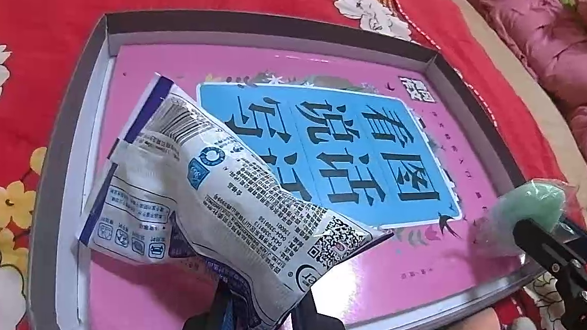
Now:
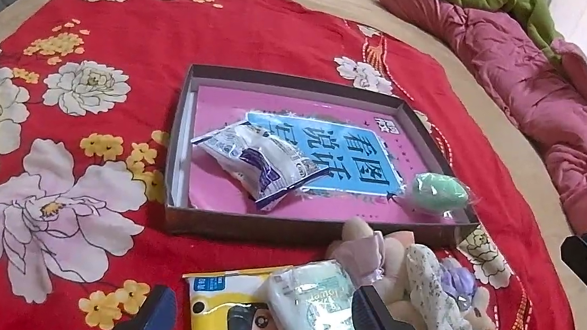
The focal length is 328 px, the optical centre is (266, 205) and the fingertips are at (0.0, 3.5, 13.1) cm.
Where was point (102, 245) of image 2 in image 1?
out of view
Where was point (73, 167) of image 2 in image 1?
out of view
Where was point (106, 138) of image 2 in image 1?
out of view
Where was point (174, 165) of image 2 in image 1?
[56, 234]
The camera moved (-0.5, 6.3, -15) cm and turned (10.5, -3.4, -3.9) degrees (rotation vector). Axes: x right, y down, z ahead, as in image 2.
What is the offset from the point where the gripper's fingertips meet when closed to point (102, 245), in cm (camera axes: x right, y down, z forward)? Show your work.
Match in image 1: out of view, so can't triangulate
Depth by eye ≈ 20.8 cm
Right of the camera ≈ -11.5 cm
Down from the camera ≈ 2.8 cm
Offset = (right, down, depth) − fingertips = (-11.5, 2.8, 20.8) − (0.0, 3.5, 13.1) = (-11.5, -0.7, 7.7) cm
Between the fingers? no
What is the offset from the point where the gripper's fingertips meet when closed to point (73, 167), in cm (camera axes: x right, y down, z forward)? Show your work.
Match in image 1: out of view, so can't triangulate
Depth by eye ≈ 25.9 cm
Right of the camera ≈ -17.5 cm
Down from the camera ≈ -3.4 cm
Offset = (right, down, depth) − fingertips = (-17.5, -3.4, 25.9) − (0.0, 3.5, 13.1) = (-17.5, -6.9, 12.8) cm
Between the fingers? no
